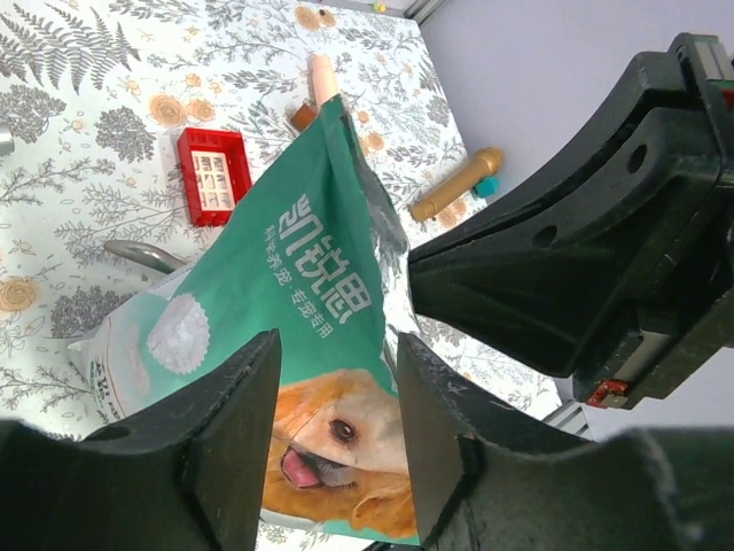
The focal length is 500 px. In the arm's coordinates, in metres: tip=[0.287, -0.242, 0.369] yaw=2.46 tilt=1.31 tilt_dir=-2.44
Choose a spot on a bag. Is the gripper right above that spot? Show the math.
Bag: pixel (299, 272)
Going straight down, the gripper lands at: (105, 426)
Error right in the picture ~ 0.016 m
Error up in the picture ~ 0.045 m
Picture right, in the arm's axes = (cos(yaw), sin(yaw)) = (cos(2.46), sin(2.46)) = (-0.777, 0.630)
Picture up, in the arm's axes = (-sin(yaw), cos(yaw)) = (-0.630, -0.777)
Move = error right * picture right + error up * picture up = 0.016 * (-0.777, 0.630) + 0.045 * (-0.630, -0.777) = (-0.041, -0.025) m
Goal = tip + move = (0.287, -0.242) + (-0.041, -0.025) = (0.246, -0.267) m
Distance to move = sqrt((-0.041)**2 + (-0.025)**2) = 0.048 m
Lined up (within 0.02 m)? 0.048 >= 0.02, so no
